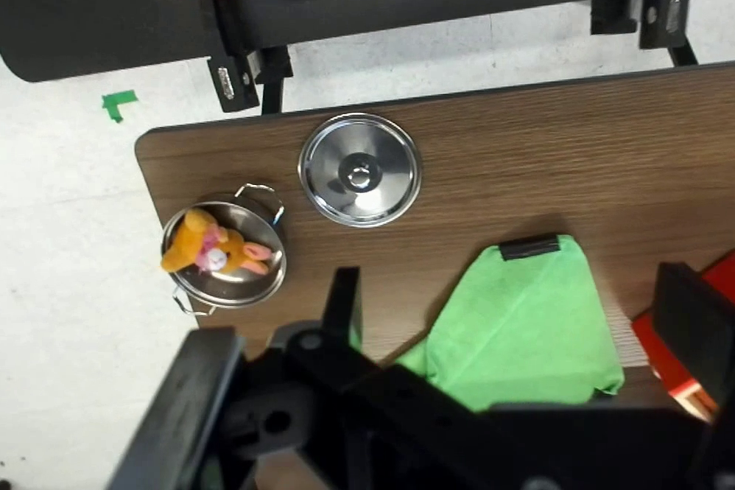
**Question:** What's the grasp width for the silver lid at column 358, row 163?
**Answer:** 0.09 m

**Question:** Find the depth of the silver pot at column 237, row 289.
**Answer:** 0.46 m

